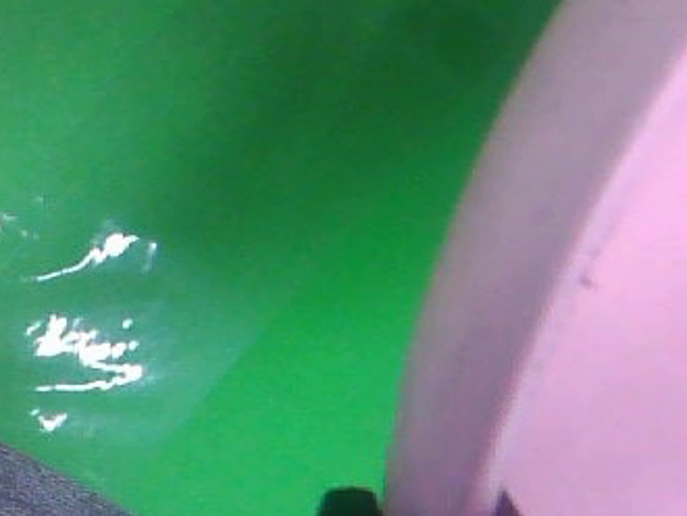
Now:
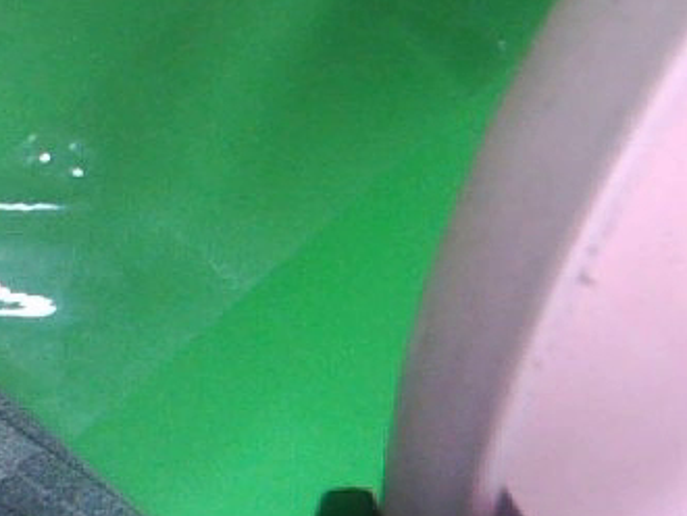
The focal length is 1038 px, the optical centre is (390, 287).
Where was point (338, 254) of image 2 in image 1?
[350, 277]
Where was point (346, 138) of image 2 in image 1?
[333, 155]
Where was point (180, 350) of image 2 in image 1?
[200, 398]
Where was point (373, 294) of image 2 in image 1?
[399, 312]
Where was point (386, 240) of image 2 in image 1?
[400, 254]
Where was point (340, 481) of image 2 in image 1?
hidden
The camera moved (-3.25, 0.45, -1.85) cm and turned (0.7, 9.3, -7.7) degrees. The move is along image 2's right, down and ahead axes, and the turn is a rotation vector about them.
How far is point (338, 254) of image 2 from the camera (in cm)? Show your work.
Same point in image 1: (350, 277)
Lens distortion: small
With the camera's turn undone = (350, 277) rotated by (-0.7, -9.3, 7.7) degrees = (180, 273)
Parallax in x = 180 − 338 = -158 px
Pixels from centre = 180 − 390 = -210 px
Depth = (focal length × move right − pixels from centre × move ahead) ÷ parallax = (1038 × (-3.25) − (-210) × (-1.85)) ÷ (-158) = (-3373.5 − 388.5) ÷ (-158) = -3762 ÷ (-158) = 23.8 cm
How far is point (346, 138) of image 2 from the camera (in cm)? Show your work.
Same point in image 1: (333, 155)
Lens distortion: small
With the camera's turn undone = (333, 155) rotated by (-0.7, -9.3, 7.7) degrees = (180, 147)
Parallax in x = 180 − 346 = -166 px
Pixels from centre = 180 − 390 = -210 px
Depth = (focal length × move right − pixels from centre × move ahead) ÷ parallax = (1038 × (-3.25) − (-210) × (-1.85)) ÷ (-166) = (-3373.5 − 388.5) ÷ (-166) = -3762 ÷ (-166) = 22.7 cm
